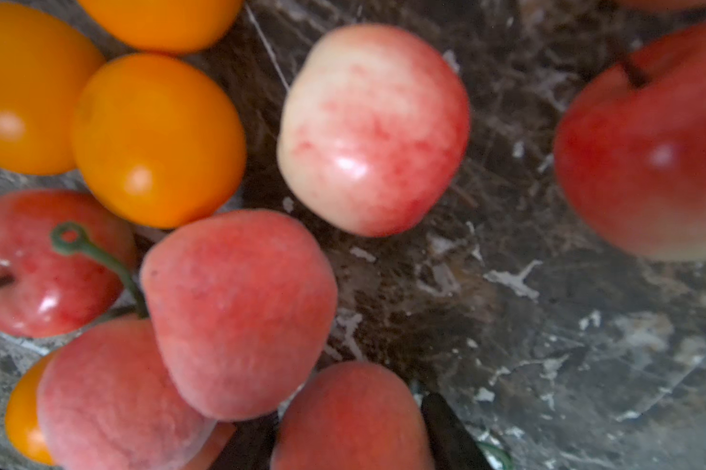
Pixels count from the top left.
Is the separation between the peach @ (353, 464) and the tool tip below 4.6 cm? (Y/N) Y
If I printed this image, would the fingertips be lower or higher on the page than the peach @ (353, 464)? higher
